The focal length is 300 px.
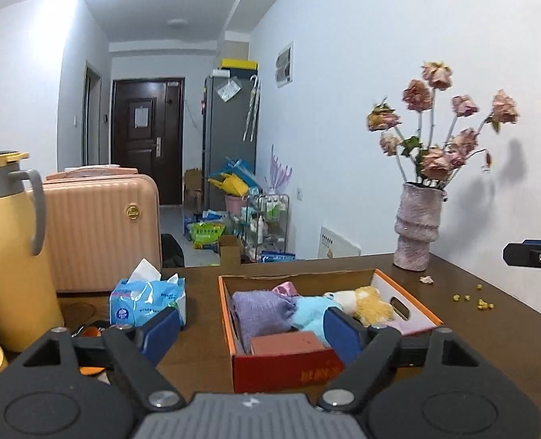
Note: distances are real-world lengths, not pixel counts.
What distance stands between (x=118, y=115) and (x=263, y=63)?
265.9 centimetres

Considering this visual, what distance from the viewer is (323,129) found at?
1.75 m

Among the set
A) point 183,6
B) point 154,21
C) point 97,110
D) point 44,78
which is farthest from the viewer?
point 97,110

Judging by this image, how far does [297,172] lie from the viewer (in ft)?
7.06

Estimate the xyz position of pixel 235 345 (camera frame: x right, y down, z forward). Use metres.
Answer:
(-0.042, 0.155, 0.342)

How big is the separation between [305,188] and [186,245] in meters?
1.56

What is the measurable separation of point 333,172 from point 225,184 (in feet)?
4.65

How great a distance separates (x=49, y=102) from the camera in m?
1.97

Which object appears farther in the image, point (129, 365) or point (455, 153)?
point (455, 153)

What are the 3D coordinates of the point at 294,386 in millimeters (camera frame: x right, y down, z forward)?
(35, 221, 353)

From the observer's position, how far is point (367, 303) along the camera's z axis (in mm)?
498

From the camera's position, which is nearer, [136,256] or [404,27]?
[136,256]

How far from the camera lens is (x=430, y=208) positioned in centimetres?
72.0

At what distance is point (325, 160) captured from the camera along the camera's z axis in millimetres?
1757

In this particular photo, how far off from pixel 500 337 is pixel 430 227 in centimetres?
36.3

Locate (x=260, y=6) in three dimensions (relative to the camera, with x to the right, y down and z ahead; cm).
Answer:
(-6.8, -223.0, 254.1)

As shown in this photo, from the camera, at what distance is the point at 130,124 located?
4.21 metres

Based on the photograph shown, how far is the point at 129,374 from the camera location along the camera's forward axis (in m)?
0.06

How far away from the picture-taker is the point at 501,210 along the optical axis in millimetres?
677

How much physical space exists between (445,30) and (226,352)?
1174mm

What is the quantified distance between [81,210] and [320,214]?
59.32 inches

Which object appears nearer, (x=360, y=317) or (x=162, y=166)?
(x=360, y=317)

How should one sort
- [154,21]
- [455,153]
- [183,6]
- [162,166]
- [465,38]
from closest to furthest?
[455,153], [465,38], [183,6], [154,21], [162,166]
